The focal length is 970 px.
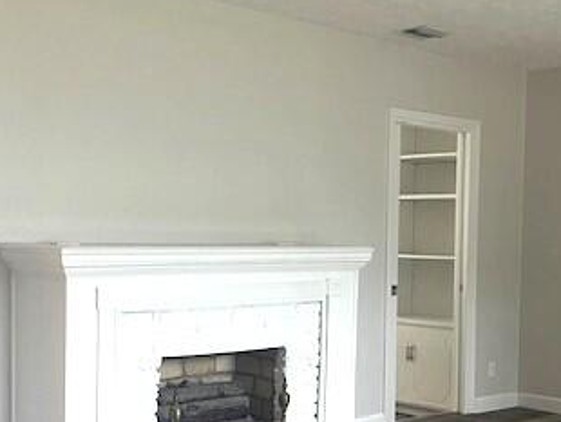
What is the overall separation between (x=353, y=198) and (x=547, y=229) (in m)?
1.70

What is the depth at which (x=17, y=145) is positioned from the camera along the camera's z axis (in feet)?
14.6

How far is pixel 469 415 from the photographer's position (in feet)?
21.4

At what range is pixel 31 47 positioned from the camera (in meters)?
4.51

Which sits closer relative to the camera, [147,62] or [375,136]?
[147,62]

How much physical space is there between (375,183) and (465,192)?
0.91m

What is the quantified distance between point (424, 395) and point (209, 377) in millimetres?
2451

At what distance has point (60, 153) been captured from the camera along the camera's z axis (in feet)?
15.1

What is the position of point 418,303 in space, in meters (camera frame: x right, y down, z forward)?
(1.05, 0.70, 7.27)

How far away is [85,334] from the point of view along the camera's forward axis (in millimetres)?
4056

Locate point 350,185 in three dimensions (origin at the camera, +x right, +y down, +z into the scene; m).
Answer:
(0.42, -0.15, 5.87)

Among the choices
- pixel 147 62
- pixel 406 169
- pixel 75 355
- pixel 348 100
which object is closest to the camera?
pixel 75 355

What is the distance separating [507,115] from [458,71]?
60 cm

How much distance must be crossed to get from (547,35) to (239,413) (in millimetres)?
2830

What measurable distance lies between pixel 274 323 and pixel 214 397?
0.48 meters

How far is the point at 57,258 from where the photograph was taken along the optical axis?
3.97 metres

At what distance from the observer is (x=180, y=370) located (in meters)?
4.81

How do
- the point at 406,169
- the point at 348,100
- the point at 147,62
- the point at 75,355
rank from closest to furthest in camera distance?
the point at 75,355 < the point at 147,62 < the point at 348,100 < the point at 406,169

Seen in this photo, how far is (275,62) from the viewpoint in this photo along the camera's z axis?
17.9ft

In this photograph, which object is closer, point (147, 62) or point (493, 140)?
point (147, 62)

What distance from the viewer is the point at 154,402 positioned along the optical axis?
4.31 metres

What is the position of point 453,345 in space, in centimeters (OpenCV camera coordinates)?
(120, 93, 667)

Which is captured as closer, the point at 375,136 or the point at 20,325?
the point at 20,325
